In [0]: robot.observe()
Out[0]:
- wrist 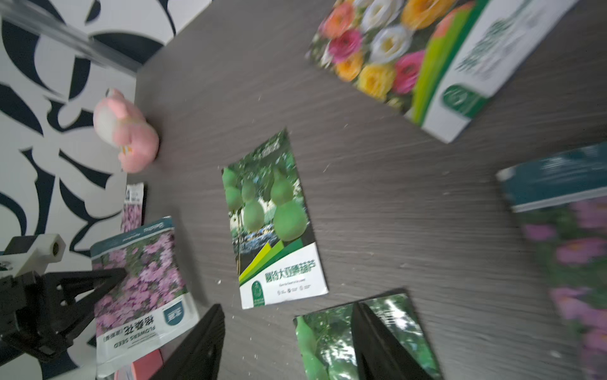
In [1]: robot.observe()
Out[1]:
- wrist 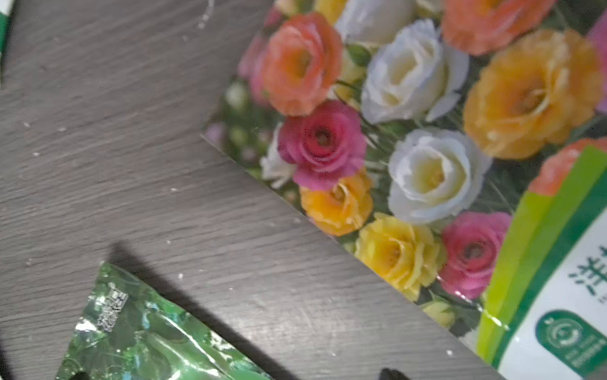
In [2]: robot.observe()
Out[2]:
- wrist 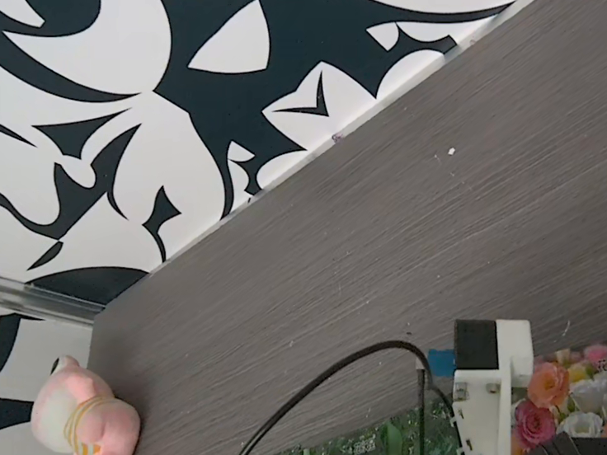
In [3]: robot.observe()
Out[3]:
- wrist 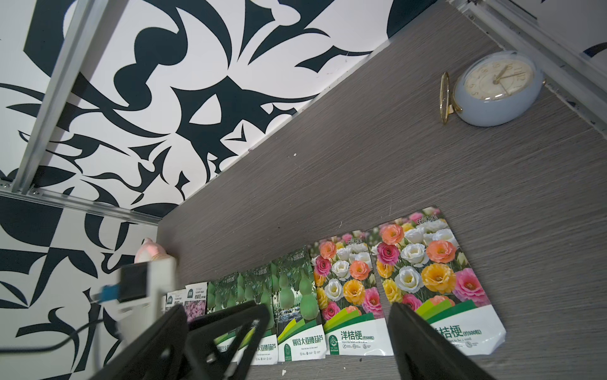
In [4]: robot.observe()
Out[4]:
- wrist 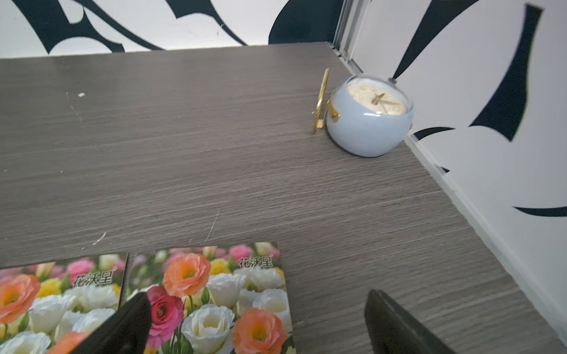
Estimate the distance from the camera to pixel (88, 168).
I'd estimate 8.3 in.
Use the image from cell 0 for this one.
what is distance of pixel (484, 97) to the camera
It's 5.6 in away.
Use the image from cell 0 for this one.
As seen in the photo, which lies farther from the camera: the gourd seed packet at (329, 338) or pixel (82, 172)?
Pixel (82, 172) is the farther one.
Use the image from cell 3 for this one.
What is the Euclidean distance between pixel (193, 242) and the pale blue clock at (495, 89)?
Looks like 32.2 in.
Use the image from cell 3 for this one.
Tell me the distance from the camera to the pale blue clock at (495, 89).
It's 10.8 in away.
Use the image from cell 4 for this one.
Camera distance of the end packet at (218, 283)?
Close to 6.5 in.
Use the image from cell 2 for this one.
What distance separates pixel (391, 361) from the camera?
Depth: 20.4 in.
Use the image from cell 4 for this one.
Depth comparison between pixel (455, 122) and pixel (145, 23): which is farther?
Pixel (145, 23) is the farther one.
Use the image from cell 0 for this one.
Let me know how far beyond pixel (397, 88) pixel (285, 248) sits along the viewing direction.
Pixel (285, 248) is 2.2 in farther back.
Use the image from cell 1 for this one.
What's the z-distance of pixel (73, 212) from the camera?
5.5 in from the camera.
